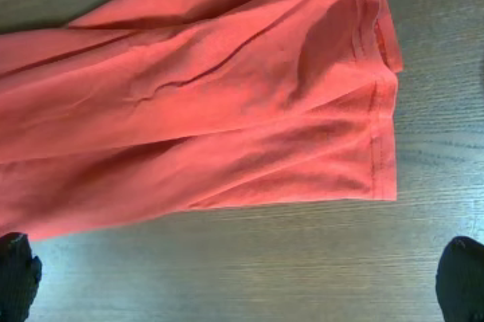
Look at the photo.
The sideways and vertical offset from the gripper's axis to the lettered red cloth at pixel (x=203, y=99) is 2.3 centimeters to the left and 4.9 centimeters down.
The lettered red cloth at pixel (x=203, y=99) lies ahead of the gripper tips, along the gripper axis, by 18.9 centimeters.
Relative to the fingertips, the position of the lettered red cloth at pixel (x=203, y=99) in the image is higher.
